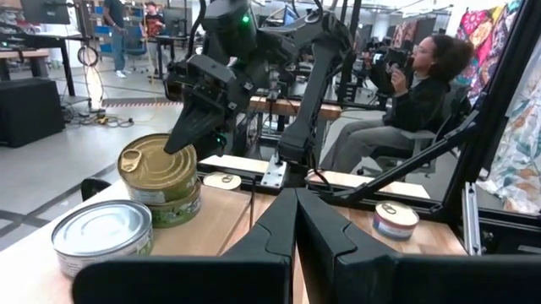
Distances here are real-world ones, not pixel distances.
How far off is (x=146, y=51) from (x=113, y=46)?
21.08 inches

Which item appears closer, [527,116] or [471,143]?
[471,143]

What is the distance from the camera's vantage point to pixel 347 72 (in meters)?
1.820

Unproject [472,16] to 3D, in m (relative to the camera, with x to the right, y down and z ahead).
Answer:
(2.724, -1.882, 3.690)

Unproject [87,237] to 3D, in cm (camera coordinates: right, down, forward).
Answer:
(-17.1, 7.7, 25.1)

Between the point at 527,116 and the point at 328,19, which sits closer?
the point at 328,19

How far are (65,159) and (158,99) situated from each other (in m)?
2.093

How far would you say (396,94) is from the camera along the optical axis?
6.250 ft

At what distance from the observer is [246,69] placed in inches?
15.30

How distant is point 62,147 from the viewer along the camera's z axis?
9.071 feet

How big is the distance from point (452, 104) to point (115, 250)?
2.288 metres

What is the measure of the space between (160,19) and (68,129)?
103.30 inches

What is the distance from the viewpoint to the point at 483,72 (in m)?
3.212

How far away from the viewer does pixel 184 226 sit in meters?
0.322

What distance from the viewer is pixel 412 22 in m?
4.177

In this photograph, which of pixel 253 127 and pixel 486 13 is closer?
pixel 253 127

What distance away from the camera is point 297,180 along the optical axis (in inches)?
26.62
